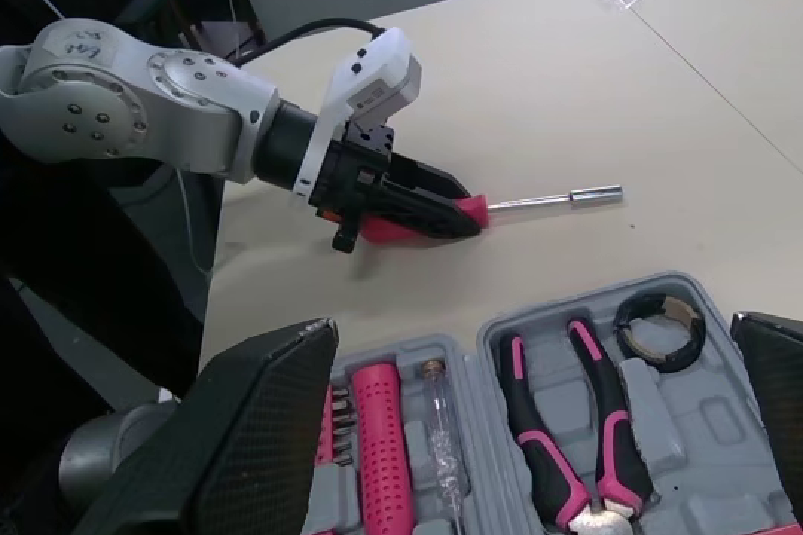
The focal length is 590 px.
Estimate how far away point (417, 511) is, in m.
0.26
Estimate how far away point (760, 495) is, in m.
0.23
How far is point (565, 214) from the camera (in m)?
0.39
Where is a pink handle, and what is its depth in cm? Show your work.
Pixel: (384, 471)
Endpoints: (361, 469), (406, 465)
Size in pixels = √((406 - 361)² + (469 - 465)²) = 45 px
Actual size ≈ 2.0 cm
Depth = focal length × actual size / size in pixels = 590 × 2.0 / 45 = 26.2 cm
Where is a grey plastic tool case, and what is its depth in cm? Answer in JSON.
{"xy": [695, 418], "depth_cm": 26.5}
